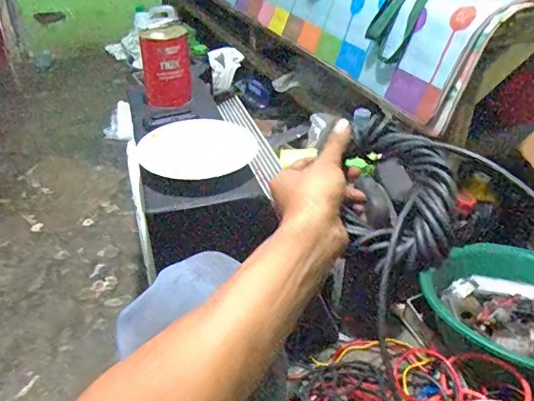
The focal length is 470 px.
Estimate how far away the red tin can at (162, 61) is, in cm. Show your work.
Opposite edges: (163, 25), (171, 108)
Physical span ≈ 17.8 cm
Span in pixels = √((171 − 163)² + (108 − 25)²) = 83 px
Distance = focal length × physical span / span in pixels = 470 × 17.8 / 83 = 100.8 cm
